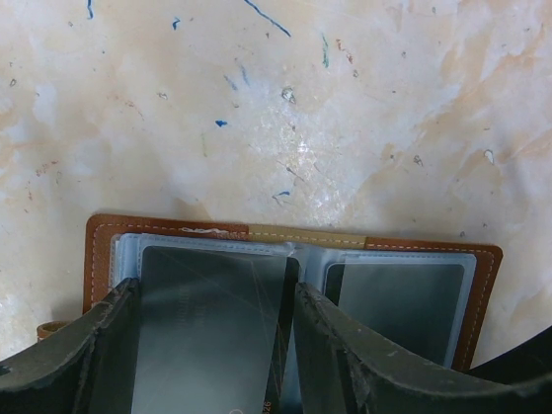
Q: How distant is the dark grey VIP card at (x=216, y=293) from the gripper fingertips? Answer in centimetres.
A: 0.4 cm
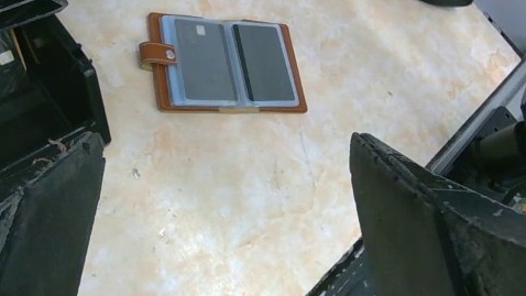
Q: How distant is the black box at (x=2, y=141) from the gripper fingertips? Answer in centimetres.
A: 26.7 cm
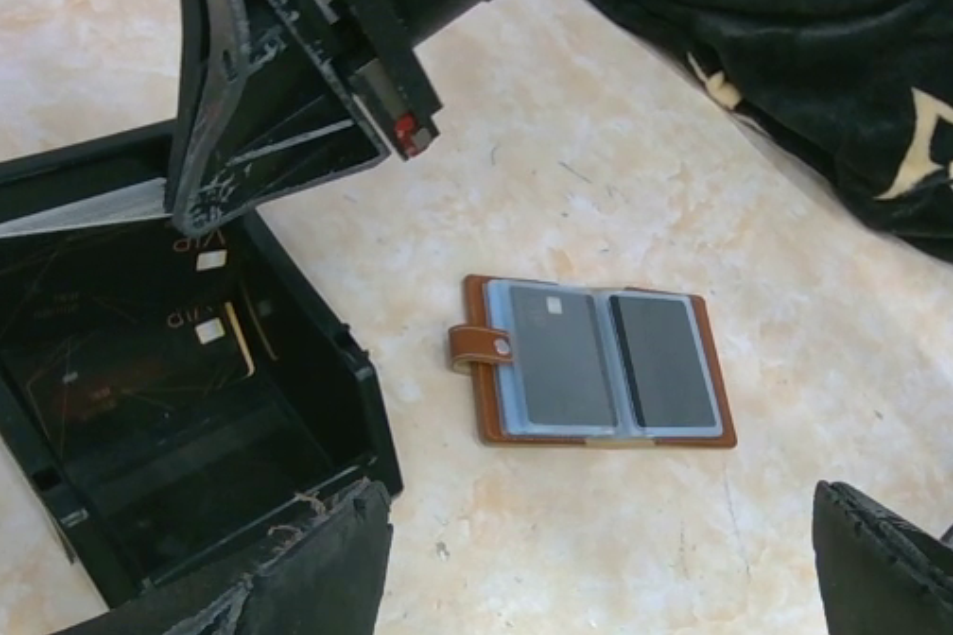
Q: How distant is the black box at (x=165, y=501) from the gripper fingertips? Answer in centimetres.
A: 27.1 cm
